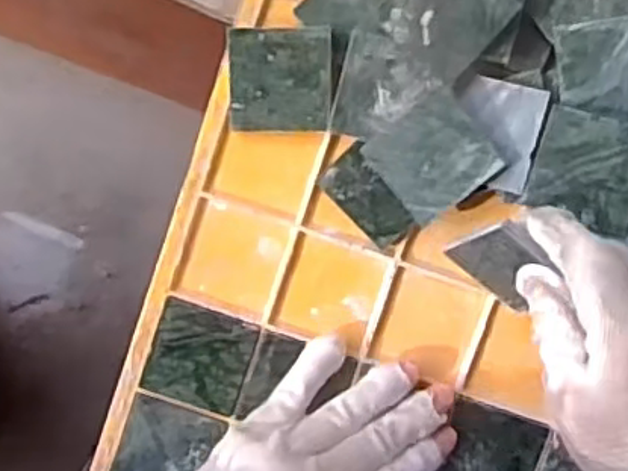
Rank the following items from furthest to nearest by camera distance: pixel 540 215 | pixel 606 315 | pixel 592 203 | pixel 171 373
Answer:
pixel 171 373 → pixel 592 203 → pixel 540 215 → pixel 606 315

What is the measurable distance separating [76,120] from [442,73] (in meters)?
0.582

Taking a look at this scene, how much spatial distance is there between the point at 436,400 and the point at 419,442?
0.074 feet

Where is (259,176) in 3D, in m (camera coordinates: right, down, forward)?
(-0.027, -0.029, 0.430)

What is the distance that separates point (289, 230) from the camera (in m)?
0.431

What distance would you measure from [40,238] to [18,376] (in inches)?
5.69

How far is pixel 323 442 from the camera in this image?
0.395m

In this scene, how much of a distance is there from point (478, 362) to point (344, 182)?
11.3cm

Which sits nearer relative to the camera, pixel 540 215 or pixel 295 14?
pixel 540 215

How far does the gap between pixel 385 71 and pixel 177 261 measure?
13.8 cm

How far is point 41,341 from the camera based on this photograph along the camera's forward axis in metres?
0.907

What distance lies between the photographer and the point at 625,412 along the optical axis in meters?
0.319

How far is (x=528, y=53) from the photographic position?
411 millimetres

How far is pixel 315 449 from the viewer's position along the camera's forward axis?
392mm

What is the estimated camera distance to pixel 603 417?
324 millimetres

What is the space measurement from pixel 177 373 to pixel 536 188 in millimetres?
198

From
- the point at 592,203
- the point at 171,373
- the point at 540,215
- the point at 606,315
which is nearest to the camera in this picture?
the point at 606,315

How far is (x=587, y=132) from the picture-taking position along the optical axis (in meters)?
0.390

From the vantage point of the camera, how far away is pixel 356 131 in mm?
410

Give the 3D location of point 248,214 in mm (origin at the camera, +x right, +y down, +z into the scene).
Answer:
(-33, -10, 431)

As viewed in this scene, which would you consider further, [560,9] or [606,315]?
[560,9]

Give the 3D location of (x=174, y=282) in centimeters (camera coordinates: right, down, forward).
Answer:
(-7.0, 2.4, 43.3)
